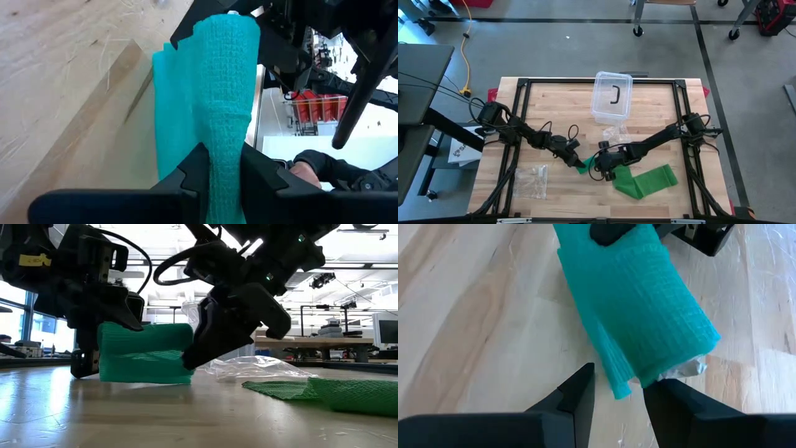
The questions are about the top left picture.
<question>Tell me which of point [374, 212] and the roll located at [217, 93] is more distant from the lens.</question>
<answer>roll located at [217, 93]</answer>
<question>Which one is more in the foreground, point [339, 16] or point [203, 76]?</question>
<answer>point [203, 76]</answer>
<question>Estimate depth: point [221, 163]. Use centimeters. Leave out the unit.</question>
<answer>8.3</answer>
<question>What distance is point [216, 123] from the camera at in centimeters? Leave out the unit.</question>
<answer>8.6</answer>
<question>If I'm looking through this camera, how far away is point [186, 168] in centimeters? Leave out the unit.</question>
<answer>7.2</answer>
